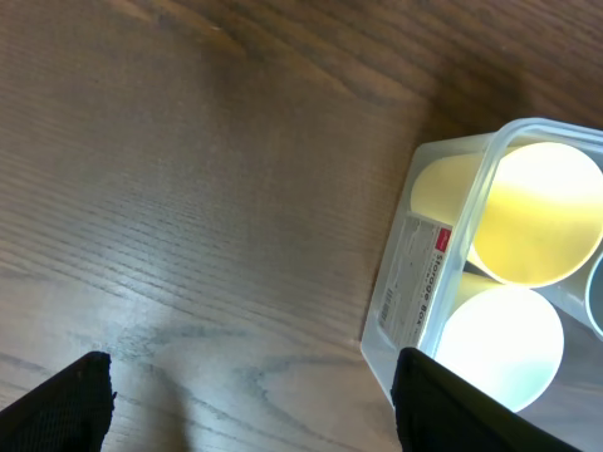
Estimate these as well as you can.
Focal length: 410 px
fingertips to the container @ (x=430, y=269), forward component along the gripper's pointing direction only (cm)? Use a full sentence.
Counting only the direction the gripper points, the container @ (x=430, y=269) is ahead of the jaw tips by 12 centimetres.

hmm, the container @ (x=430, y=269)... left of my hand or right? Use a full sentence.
The container @ (x=430, y=269) is positioned to the gripper's right.

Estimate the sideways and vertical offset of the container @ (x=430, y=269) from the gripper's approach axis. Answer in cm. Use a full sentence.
The alignment correction needed for the container @ (x=430, y=269) in the end effector's frame is 10 centimetres right and 4 centimetres down.

